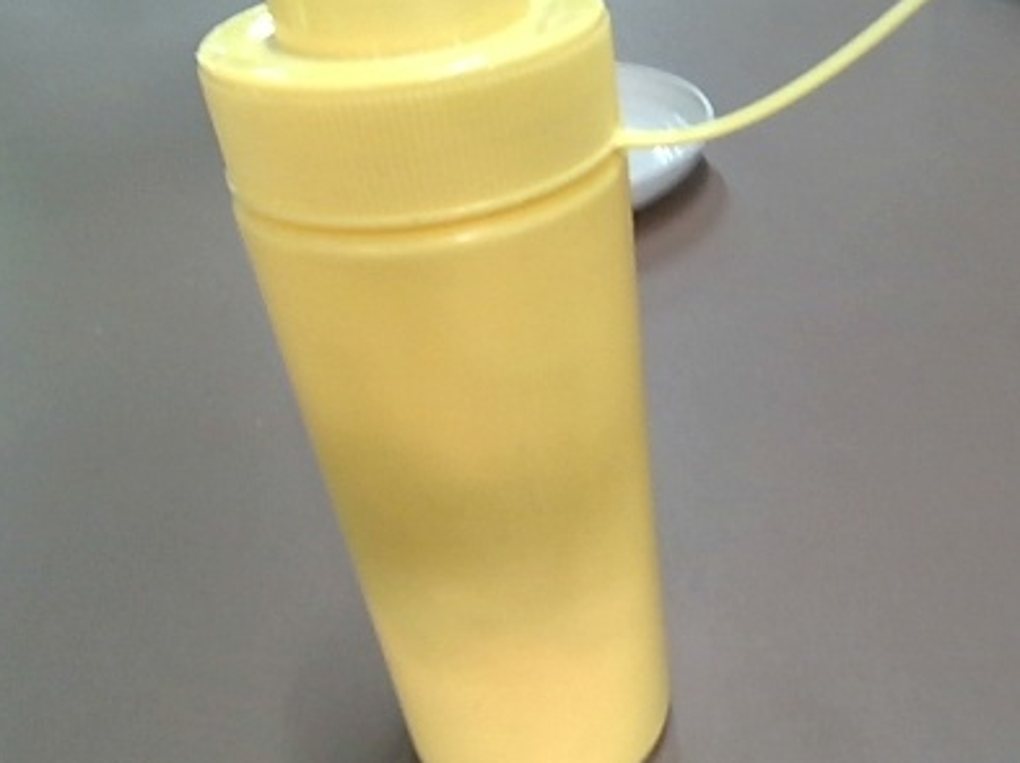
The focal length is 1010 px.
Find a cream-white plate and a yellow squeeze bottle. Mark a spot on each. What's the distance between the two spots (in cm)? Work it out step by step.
Cream-white plate: pixel (657, 99), depth ≈ 54.6 cm
Yellow squeeze bottle: pixel (413, 110), depth ≈ 12.6 cm
Offset across the image ≈ 15.4 cm
Depth offset = 54.6 - 12.6 = 42.0 cm
Distance = √(offset across the image² + depth offset²) = √(15.4² + 42.0²) = 44.7 cm
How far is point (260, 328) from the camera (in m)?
0.408
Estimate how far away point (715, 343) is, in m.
0.372
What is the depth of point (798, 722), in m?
0.239
